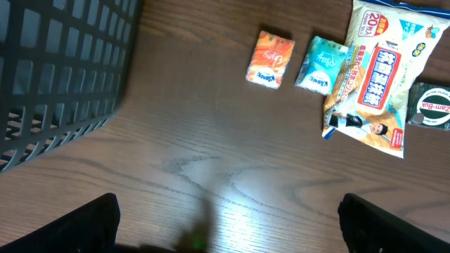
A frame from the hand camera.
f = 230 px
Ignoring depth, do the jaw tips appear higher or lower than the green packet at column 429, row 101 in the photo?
Lower
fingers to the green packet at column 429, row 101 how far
About 393 mm
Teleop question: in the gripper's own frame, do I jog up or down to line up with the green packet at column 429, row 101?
Down
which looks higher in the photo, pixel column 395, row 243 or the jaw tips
The jaw tips
